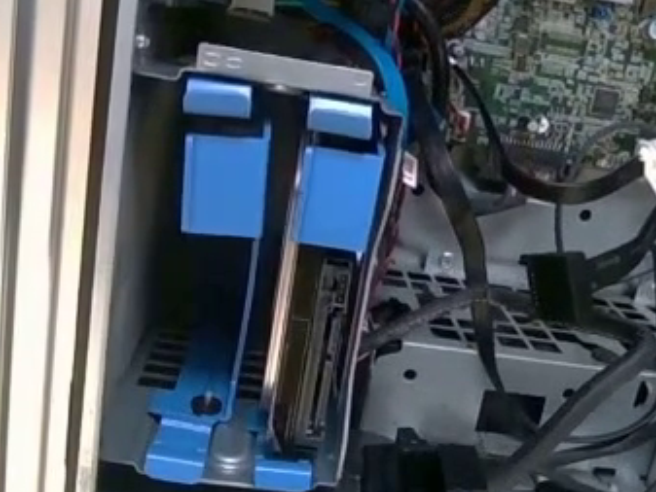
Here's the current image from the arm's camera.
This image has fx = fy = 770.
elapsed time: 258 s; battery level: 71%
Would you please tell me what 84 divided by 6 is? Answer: 84 divided by 6 is 14.
distance from camera to the surface at [185, 24]? Round it. Answer in a sentence. Answer: The surface at [185, 24] lies at roughly 21cm from the camera.
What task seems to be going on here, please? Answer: Servicing a computer's drive bay
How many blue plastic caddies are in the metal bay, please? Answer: There are two blue plastic caddies in the metal bay.
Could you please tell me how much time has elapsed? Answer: The elapsed time is 258 seconds.
Compute the depth of the disk near [316, 341] in camera coordinates. Round it. Answer in a sentence. Answer: From the viewpoint of this photo, the disk near [316, 341] is 22cm away.
Is the loose black connector near [553, 282] farther from the camera than the surface at [283, 337]? Answer yes or no. Answer: No.
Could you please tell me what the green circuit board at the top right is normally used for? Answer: It is normally used to hold electronic components and connect them electrically.
